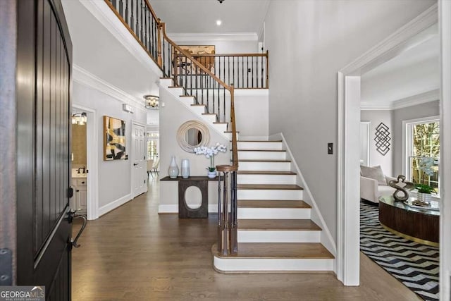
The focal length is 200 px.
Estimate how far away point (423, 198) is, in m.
3.32
